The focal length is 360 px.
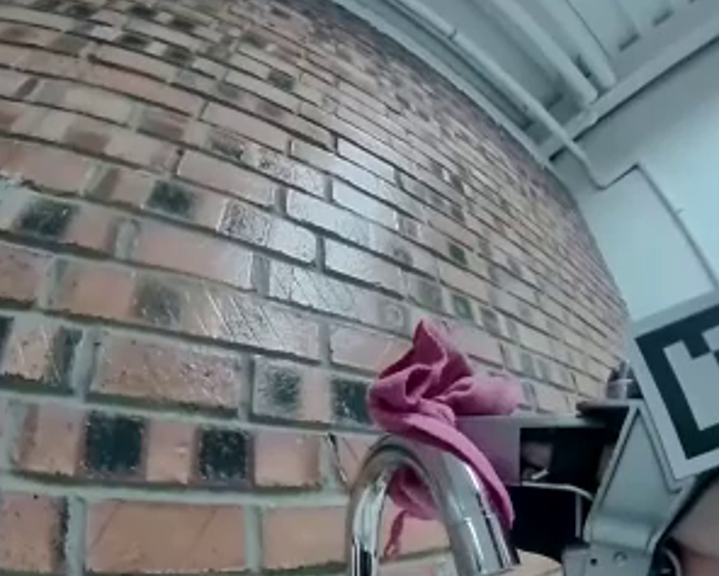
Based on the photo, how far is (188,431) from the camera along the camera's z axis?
0.252 m

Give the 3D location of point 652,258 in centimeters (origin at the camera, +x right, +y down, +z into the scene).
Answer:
(124.8, -21.0, 135.1)

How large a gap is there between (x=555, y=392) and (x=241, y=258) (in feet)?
1.830

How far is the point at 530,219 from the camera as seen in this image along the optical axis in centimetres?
103.9

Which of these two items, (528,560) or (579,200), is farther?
(579,200)

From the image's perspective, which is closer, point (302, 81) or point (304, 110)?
point (304, 110)

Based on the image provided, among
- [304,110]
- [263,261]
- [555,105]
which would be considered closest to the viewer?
[263,261]

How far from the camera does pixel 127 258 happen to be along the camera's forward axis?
0.310 metres

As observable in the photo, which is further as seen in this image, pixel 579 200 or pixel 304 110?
pixel 579 200

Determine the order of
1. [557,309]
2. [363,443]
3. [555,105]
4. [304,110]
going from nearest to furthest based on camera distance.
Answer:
[363,443] → [304,110] → [557,309] → [555,105]

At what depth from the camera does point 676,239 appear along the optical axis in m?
1.277

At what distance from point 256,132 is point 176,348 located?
13.40 inches

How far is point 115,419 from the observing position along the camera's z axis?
0.757 ft

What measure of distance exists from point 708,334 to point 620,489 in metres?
0.070

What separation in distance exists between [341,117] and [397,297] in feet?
1.265

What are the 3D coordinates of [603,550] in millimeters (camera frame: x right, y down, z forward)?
(99, 101, 101)

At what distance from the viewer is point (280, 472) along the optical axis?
0.880 ft

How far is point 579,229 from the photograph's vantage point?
1.458 meters

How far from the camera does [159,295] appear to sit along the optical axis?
30.7 centimetres

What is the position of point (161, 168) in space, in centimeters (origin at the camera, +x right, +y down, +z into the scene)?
(-20.7, -13.3, 38.8)

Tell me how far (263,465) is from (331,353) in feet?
0.442

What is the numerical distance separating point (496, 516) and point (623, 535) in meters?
0.056

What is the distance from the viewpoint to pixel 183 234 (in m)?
0.356
